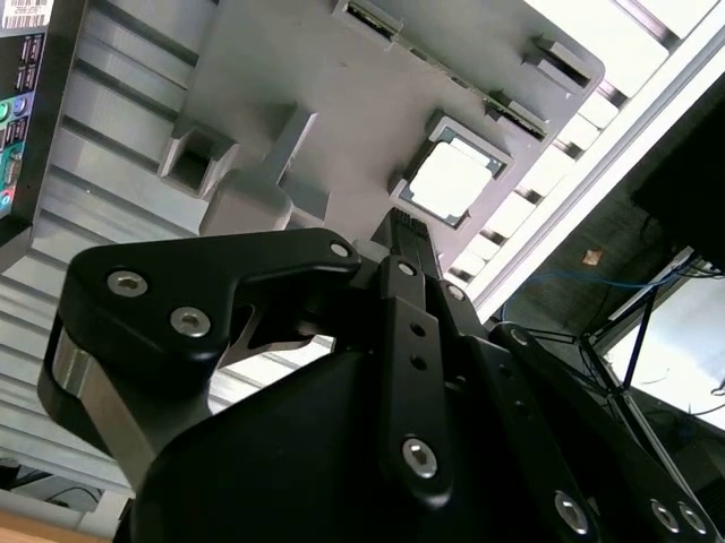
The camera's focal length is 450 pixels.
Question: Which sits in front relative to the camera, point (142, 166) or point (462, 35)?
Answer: point (462, 35)

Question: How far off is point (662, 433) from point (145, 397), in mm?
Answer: 2064 mm

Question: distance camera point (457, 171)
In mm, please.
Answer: 288 mm

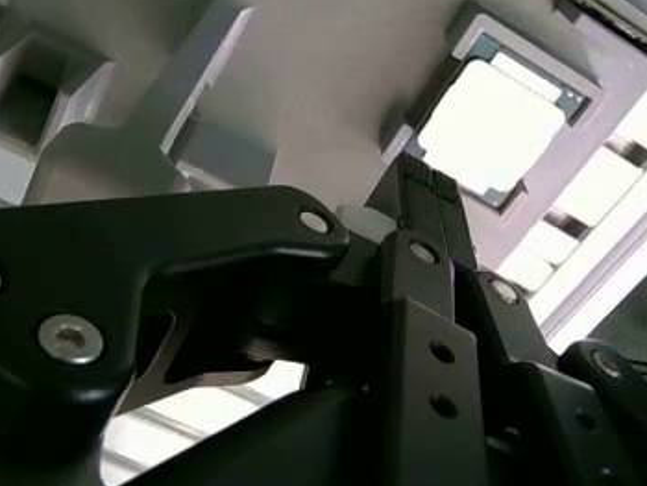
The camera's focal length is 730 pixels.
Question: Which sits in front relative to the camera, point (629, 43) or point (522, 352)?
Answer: point (522, 352)

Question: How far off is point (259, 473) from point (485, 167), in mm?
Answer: 216 mm

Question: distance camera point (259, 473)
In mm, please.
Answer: 74 mm

